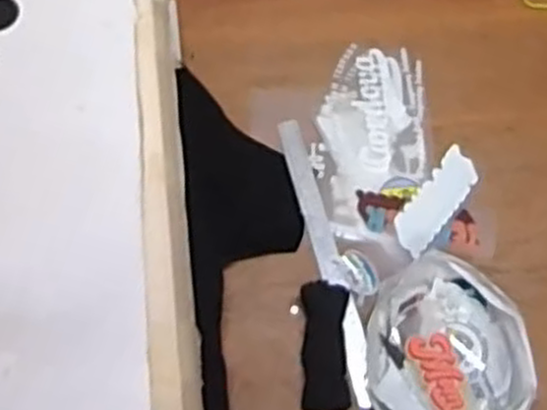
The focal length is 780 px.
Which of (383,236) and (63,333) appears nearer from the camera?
(63,333)

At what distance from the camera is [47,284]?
69.8cm

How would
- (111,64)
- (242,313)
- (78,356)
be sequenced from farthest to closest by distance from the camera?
(242,313), (111,64), (78,356)

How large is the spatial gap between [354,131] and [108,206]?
34.3cm

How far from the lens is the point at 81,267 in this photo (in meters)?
0.703

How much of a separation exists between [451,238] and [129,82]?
39.7cm

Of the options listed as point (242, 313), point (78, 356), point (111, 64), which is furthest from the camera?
point (242, 313)

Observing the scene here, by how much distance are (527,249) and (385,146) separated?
0.201 metres

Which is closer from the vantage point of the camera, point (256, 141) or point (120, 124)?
point (120, 124)

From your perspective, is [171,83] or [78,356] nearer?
[78,356]

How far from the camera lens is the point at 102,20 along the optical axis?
0.783m

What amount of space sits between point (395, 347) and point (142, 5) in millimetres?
442

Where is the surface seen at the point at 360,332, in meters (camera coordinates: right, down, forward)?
(0.093, 0.135, 0.852)

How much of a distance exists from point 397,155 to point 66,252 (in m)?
0.409

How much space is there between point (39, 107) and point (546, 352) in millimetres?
579

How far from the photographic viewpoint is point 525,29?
992 millimetres

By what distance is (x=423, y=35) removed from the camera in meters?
0.993

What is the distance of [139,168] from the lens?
2.405 ft

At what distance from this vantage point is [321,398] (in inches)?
32.29

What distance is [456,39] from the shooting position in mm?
986

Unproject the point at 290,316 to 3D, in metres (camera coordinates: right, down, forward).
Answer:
(0.019, 0.118, 0.863)

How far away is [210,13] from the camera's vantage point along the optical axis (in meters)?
0.993

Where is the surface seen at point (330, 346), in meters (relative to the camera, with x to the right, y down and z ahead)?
(0.060, 0.146, 0.839)
